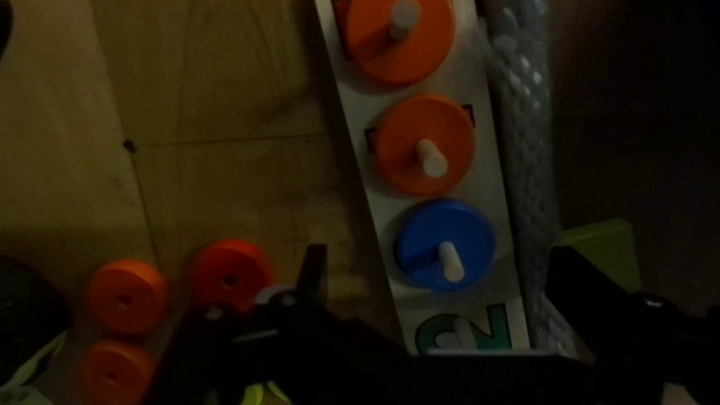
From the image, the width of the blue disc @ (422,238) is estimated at 1.5in.
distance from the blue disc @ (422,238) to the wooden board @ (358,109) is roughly 2.2in
